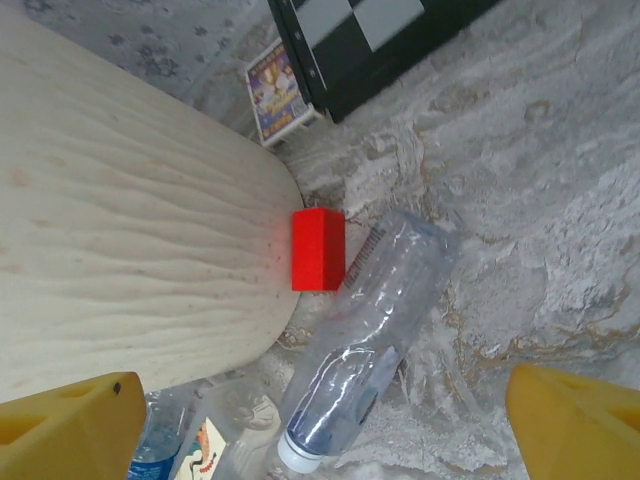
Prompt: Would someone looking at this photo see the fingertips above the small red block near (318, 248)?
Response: No

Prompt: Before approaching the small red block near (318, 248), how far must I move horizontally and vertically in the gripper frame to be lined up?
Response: 0.2 centimetres to the left, then 5.2 centimetres down

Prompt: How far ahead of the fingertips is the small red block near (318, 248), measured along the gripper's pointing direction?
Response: ~18.0 centimetres

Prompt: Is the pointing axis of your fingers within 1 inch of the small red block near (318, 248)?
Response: No

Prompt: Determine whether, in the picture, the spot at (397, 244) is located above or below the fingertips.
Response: Above

